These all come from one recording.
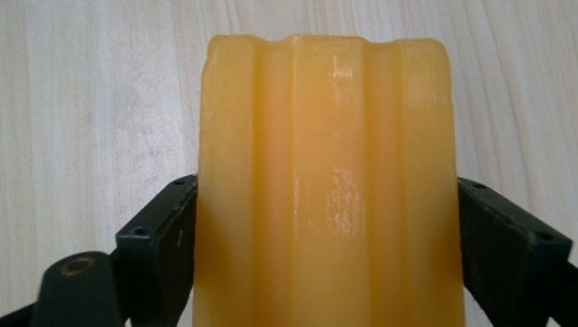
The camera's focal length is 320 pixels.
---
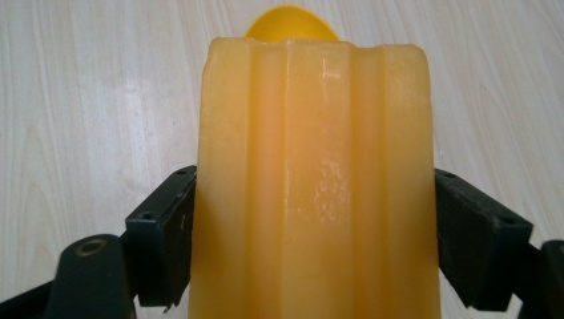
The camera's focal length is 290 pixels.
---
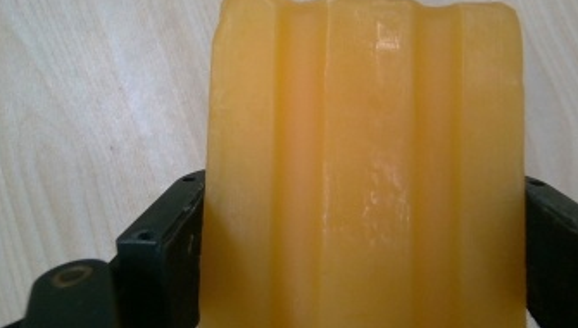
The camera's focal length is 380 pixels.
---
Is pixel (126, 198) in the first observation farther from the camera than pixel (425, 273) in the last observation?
yes

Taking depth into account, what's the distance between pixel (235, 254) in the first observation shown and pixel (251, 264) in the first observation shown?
about 0.005 meters

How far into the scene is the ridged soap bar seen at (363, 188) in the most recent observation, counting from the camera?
about 0.066 meters

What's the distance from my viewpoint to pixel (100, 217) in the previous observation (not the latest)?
about 0.204 meters

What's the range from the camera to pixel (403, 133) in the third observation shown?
about 0.066 meters

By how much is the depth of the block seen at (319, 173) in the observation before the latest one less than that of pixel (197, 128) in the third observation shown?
0.070 meters

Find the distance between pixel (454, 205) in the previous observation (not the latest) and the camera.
about 0.076 meters

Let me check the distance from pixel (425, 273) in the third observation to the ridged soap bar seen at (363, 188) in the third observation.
about 0.019 meters

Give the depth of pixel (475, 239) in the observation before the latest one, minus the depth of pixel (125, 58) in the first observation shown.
-0.114 meters

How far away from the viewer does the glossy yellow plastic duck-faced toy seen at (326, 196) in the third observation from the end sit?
about 0.077 meters

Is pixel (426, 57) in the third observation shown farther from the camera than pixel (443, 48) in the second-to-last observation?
no

